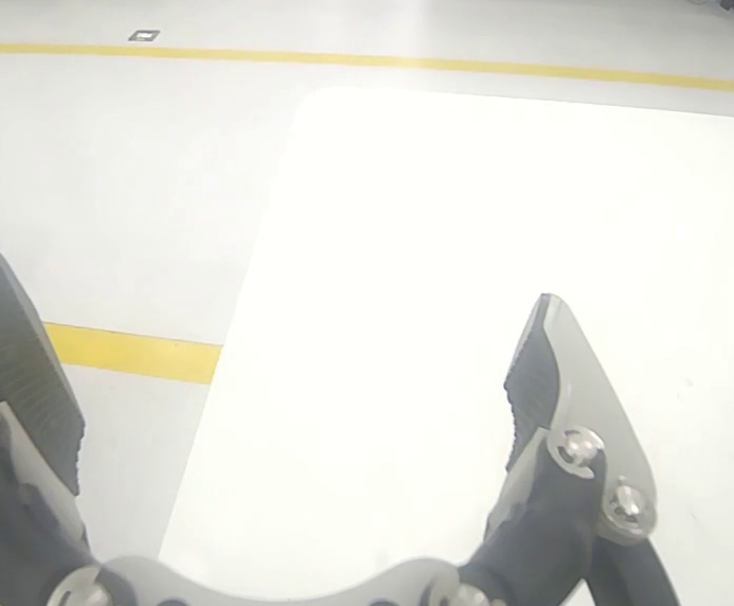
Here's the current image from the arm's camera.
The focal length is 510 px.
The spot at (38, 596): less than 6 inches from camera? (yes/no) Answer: yes
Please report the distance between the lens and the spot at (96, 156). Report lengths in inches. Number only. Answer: 61.4
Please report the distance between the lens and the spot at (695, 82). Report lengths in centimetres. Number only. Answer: 210.3
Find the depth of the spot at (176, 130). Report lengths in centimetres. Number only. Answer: 167.3
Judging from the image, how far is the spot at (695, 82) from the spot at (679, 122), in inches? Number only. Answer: 76.6
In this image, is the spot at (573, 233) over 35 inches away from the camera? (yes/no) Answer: no
